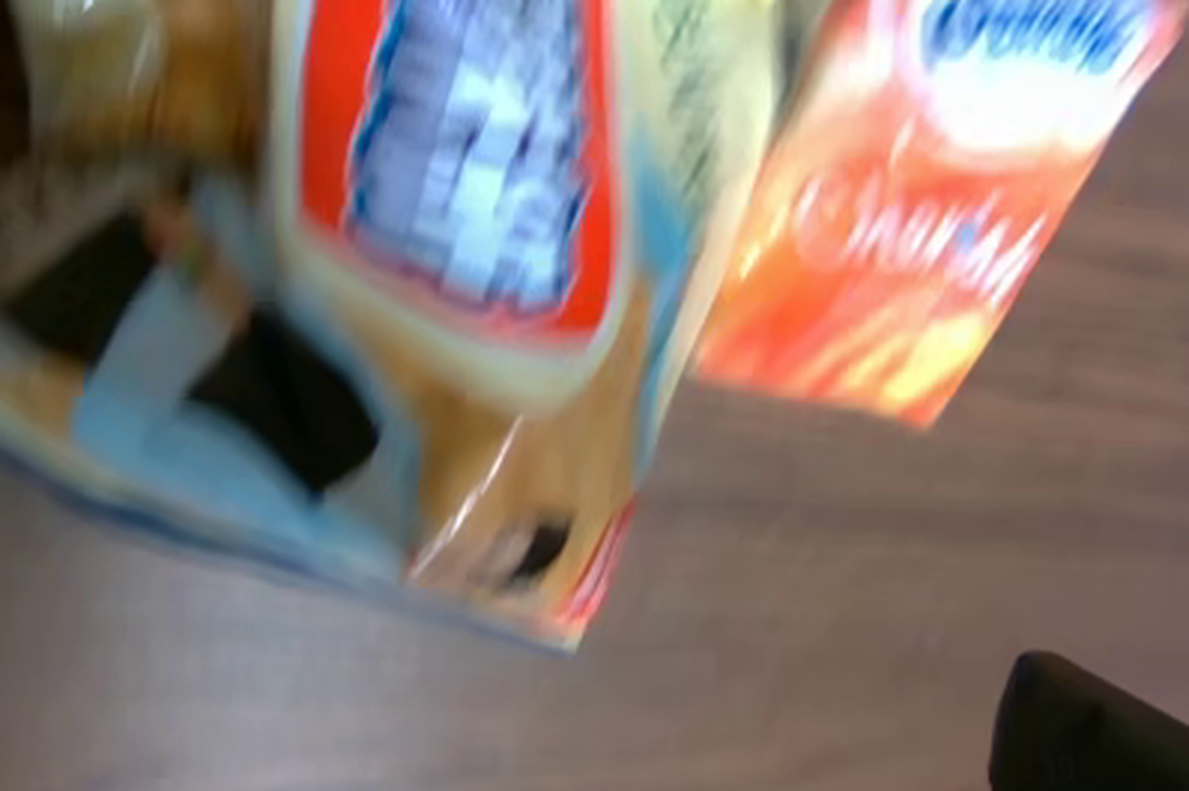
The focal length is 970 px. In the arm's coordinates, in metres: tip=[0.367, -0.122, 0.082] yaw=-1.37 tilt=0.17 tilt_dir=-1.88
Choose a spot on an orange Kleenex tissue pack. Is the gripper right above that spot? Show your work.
Orange Kleenex tissue pack: pixel (981, 46)
Where the gripper would land: (429, 525)
Error right in the picture ≈ 0.080 m
Error up in the picture ≈ 0.048 m
Picture right, in the arm's axes = (cos(yaw), sin(yaw)) = (cos(-1.37), sin(-1.37)) = (0.199, -0.980)
Picture up, in the arm's axes = (-sin(yaw), cos(yaw)) = (0.980, 0.199)
Move = error right × picture right + error up × picture up = 0.080 × (0.199, -0.980) + 0.048 × (0.980, 0.199) = (0.063, -0.069) m
Goal = tip + move = (0.367, -0.122) + (0.063, -0.069) = (0.430, -0.191) m
Length of the move = √(0.063² + (-0.069)²) = 0.093 m
Lined up (within 0.02 m)? 0.093 ≥ 0.02, so no
